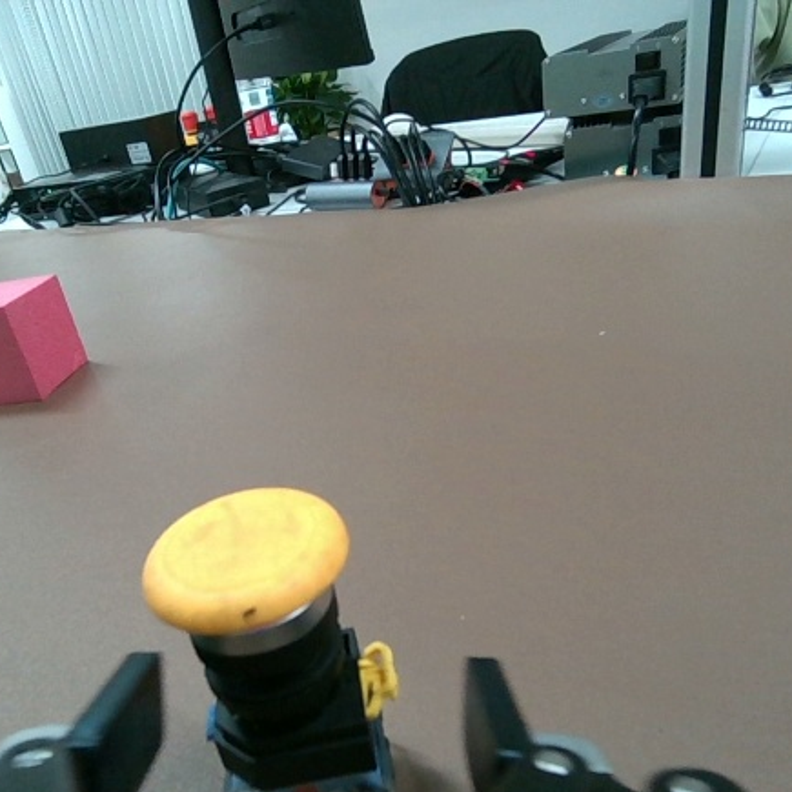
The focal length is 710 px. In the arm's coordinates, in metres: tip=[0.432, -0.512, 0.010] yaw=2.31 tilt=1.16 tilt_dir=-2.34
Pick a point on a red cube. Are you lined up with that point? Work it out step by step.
Red cube: at (6, 341)
Spot straight below the gripper: (312, 711)
Offset right in the image ≈ -0.184 m
Offset up in the image ≈ 0.265 m
Image right, in the arm's axes = (cos(yaw), sin(yaw)) = (cos(2.31), sin(2.31)) = (-0.674, 0.739)
Image up, in the arm's axes = (-sin(yaw), cos(yaw)) = (-0.739, -0.674)
Move = offset right · image right + offset up · image up = -0.184 · (-0.674, 0.739) + 0.265 · (-0.739, -0.674) = (-0.072, -0.315) m
Goal = tip + move = (0.432, -0.512) + (-0.072, -0.315) = (0.360, -0.827) m
Distance to move = √((-0.072)² + (-0.315)²) = 0.323 m
Lined up (within 0.02 m)? 0.323 ≥ 0.02, so no
